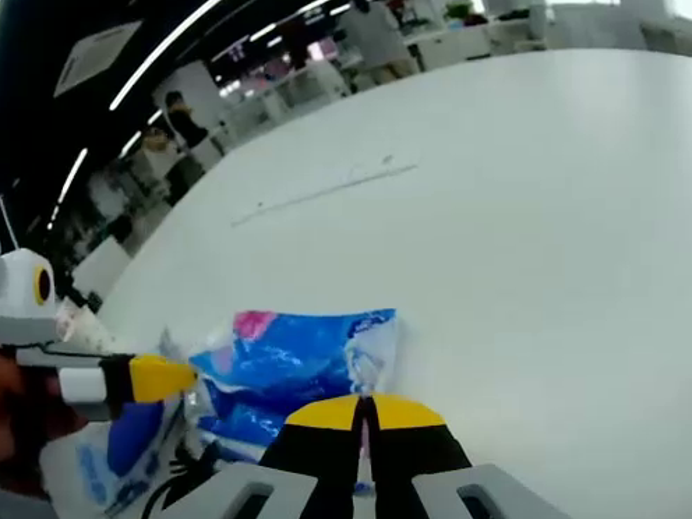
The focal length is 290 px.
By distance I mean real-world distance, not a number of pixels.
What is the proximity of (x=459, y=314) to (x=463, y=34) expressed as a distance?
3113 millimetres

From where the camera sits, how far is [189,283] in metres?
0.359

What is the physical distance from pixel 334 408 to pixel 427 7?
16.347 feet

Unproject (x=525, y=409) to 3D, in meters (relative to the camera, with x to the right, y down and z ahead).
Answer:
(0.084, 0.072, 0.108)

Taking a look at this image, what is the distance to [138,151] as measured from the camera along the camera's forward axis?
3462 mm

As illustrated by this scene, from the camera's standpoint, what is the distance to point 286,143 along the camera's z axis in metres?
0.680

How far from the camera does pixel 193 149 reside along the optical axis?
2838mm

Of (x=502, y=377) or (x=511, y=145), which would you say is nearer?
(x=502, y=377)

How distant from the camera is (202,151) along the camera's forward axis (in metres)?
2.875

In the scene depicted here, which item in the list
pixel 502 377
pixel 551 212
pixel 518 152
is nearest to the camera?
pixel 502 377

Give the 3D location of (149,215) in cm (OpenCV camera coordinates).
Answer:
(-291.5, -63.3, 366.5)

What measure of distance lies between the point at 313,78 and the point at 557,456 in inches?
102.94

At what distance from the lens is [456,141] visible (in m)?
0.318

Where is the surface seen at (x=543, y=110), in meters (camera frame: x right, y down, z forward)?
(0.260, -0.197, 0.291)

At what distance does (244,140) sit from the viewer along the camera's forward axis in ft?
8.301

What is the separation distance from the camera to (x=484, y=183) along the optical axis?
0.240 m

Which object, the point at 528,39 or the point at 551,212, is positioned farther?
the point at 528,39

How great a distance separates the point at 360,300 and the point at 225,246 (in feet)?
0.847

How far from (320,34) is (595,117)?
306.1 centimetres

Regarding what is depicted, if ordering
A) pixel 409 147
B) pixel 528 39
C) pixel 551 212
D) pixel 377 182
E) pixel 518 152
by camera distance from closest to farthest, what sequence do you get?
1. pixel 551 212
2. pixel 518 152
3. pixel 377 182
4. pixel 409 147
5. pixel 528 39

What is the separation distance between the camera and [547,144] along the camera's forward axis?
0.789 feet

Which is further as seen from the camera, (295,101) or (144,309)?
(295,101)

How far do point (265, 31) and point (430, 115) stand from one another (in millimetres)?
3099
